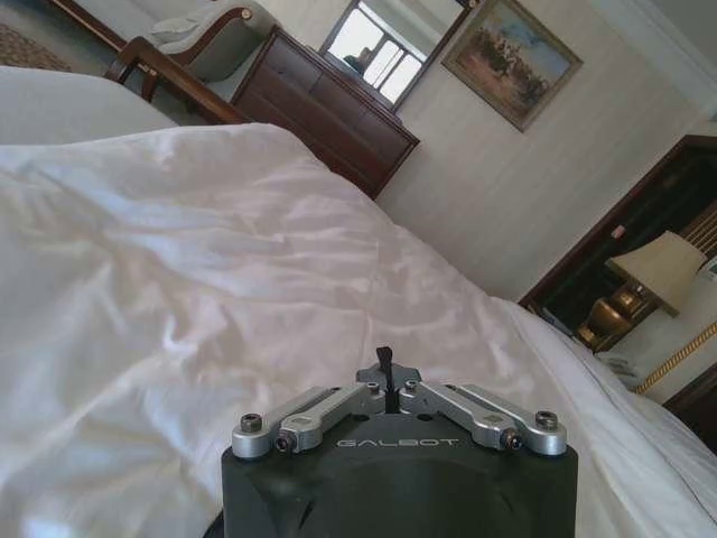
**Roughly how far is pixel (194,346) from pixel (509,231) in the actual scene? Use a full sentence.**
A string stretched from pixel (194,346) to pixel (509,231) would measure 3.36 metres.

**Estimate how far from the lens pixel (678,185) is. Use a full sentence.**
The distance from the camera to pixel (678,185) is 3.12 metres.

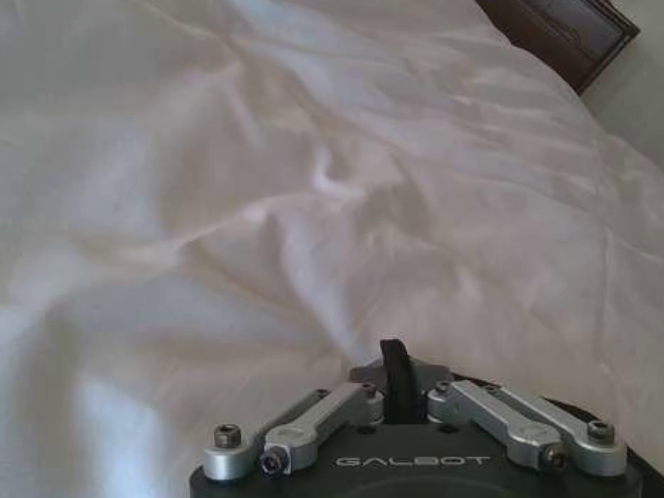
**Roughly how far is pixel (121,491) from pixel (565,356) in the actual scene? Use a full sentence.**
A string stretched from pixel (121,491) to pixel (565,356) would measure 0.25 metres.

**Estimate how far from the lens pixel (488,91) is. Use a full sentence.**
The distance from the camera to pixel (488,91) is 0.73 metres.

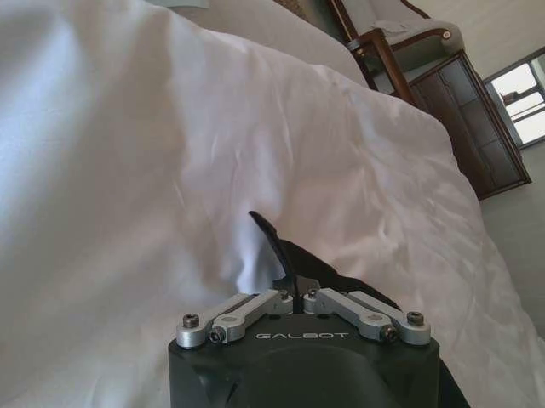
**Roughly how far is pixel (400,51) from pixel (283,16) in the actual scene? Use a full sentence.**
A string stretched from pixel (400,51) to pixel (283,16) would measure 1.92 metres.

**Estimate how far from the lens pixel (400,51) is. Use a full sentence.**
The distance from the camera to pixel (400,51) is 2.57 metres.

